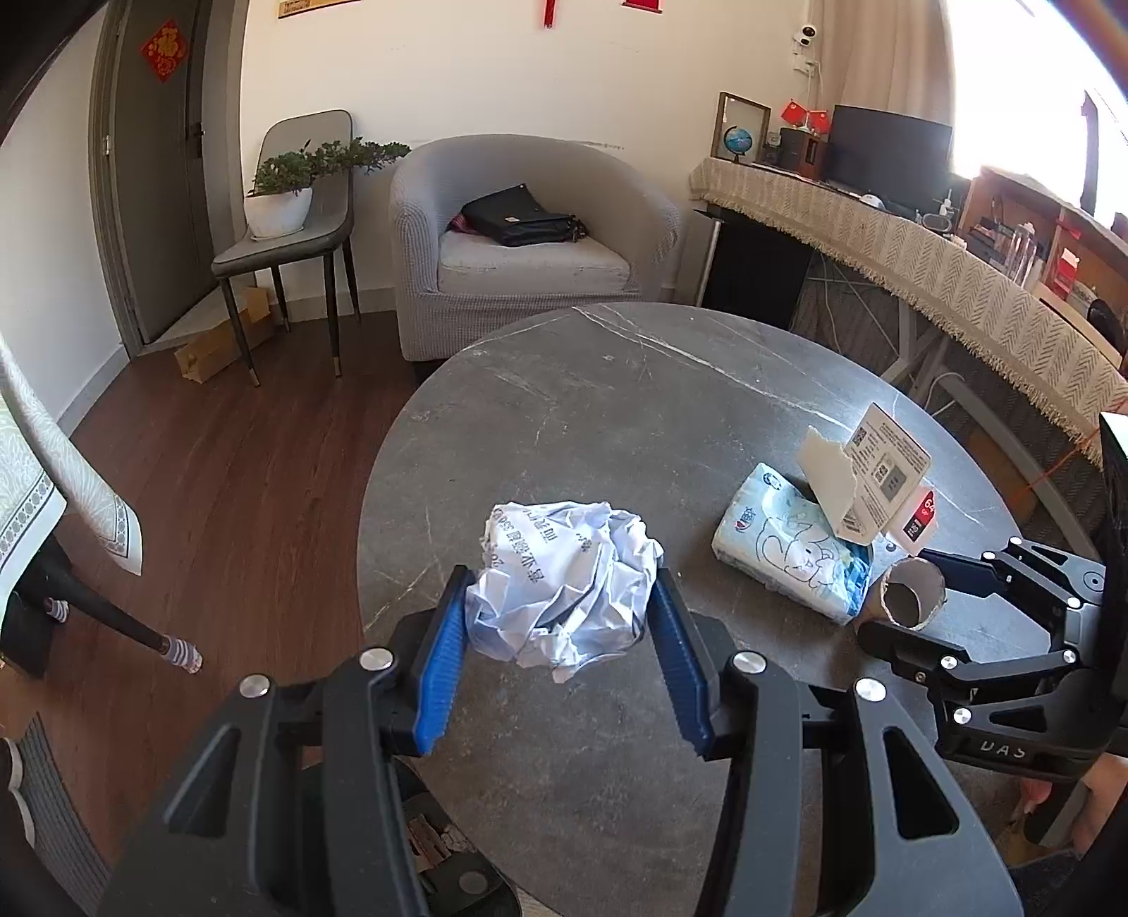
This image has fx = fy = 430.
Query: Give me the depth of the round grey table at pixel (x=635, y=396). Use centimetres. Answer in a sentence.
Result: The round grey table at pixel (x=635, y=396) lies at roughly 26.8 cm from the camera.
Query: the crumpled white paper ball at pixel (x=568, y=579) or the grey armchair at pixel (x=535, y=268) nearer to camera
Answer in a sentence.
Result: Of the crumpled white paper ball at pixel (x=568, y=579) and the grey armchair at pixel (x=535, y=268), nearest the camera position is the crumpled white paper ball.
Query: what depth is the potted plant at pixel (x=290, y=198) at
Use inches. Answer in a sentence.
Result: Seen from the camera, the potted plant at pixel (x=290, y=198) lies at a depth of 34.0 in.
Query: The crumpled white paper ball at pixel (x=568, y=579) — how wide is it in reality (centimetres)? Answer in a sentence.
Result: To grasp the crumpled white paper ball at pixel (x=568, y=579), the gripper must open about 4.4 cm.
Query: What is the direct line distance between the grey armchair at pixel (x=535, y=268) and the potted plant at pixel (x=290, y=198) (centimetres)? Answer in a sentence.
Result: From the grey armchair at pixel (x=535, y=268) to the potted plant at pixel (x=290, y=198) it is 75.9 cm.
